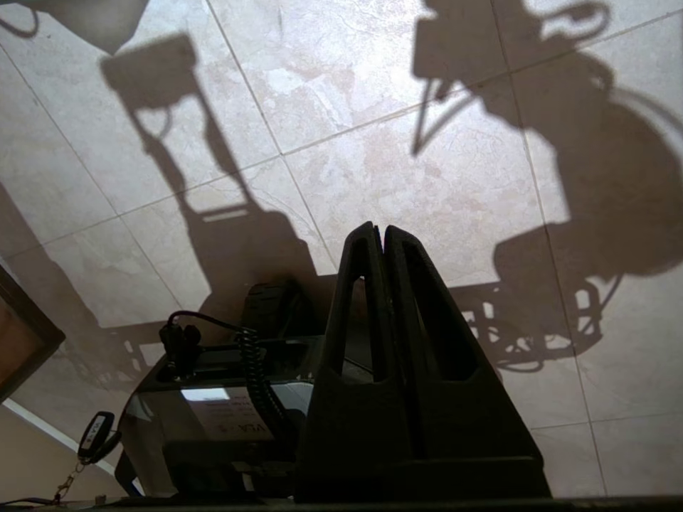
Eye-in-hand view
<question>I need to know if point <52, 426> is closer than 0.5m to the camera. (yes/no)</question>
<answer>no</answer>
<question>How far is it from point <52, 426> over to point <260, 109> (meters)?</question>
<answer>0.989m</answer>
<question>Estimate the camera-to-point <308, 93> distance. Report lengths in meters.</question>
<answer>0.584m</answer>
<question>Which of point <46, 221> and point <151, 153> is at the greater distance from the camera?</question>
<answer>point <46, 221></answer>
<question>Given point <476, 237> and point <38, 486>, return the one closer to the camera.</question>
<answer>point <476, 237></answer>
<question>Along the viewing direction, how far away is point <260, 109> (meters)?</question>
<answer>0.607m</answer>
